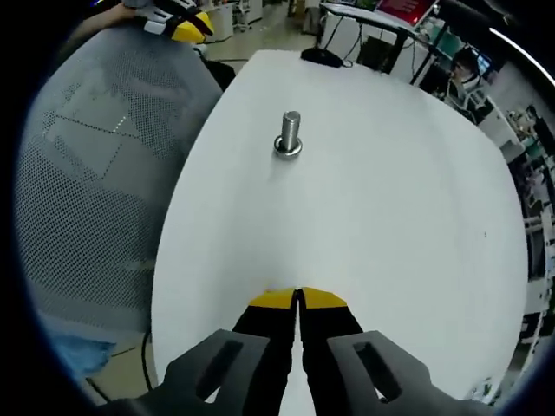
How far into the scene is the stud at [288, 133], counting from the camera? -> 20.2 cm
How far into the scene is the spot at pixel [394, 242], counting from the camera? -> 21.0 cm
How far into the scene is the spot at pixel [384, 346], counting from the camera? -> 4.6 cm
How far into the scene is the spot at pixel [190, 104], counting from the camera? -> 25.2 cm
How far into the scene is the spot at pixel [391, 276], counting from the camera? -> 19.4 cm
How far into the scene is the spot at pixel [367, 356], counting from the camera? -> 4.4 cm
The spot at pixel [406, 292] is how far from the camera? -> 18.7 cm
